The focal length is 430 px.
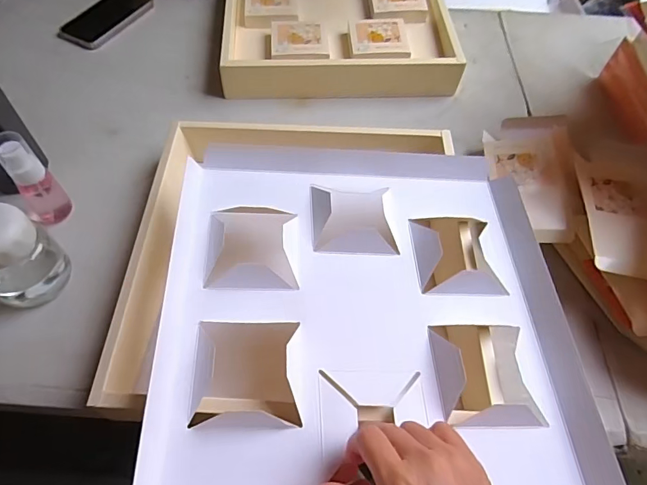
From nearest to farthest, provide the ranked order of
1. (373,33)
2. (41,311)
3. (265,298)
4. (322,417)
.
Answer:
(322,417)
(265,298)
(41,311)
(373,33)

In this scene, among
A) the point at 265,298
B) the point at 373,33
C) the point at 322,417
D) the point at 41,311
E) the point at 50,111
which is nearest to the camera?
the point at 322,417

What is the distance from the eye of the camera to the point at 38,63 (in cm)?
65.0

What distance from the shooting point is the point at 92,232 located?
503mm

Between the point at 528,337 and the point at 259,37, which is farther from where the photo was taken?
the point at 259,37

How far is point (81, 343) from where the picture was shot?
0.425 m

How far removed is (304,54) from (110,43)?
333 millimetres

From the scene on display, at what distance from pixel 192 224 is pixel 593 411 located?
37.3cm

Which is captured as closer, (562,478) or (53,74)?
(562,478)

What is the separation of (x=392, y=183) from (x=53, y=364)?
1.301ft

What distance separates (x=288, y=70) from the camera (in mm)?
640

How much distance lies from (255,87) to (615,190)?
1.602ft

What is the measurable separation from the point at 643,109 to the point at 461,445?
0.564 metres

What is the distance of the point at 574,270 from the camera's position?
50.2 cm

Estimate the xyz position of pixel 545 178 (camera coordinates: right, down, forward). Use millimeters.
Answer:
(272, -78, 546)

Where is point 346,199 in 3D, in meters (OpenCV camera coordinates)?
(0.021, -0.042, 0.424)

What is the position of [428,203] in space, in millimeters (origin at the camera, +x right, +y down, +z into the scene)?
(113, -42, 471)

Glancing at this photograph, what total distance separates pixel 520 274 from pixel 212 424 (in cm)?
31.9

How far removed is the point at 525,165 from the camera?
55.6 cm

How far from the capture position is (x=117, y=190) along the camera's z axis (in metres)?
0.543

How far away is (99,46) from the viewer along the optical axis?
0.698 m

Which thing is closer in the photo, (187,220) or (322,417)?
(322,417)

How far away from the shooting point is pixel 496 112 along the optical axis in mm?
663
